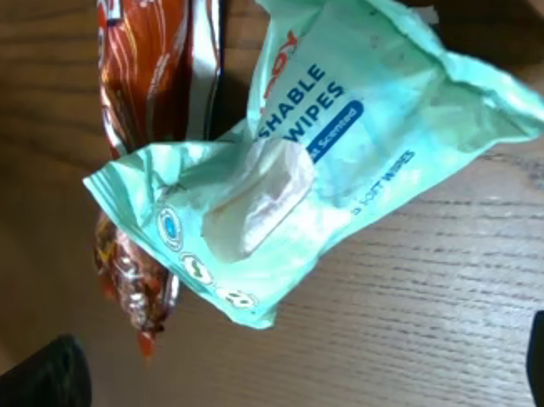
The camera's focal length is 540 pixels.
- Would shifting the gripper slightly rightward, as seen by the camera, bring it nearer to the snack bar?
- no
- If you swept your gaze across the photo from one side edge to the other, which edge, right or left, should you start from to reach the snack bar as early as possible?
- left
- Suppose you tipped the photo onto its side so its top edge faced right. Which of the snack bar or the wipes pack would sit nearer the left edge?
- the wipes pack
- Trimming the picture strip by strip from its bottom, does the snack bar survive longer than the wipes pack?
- yes
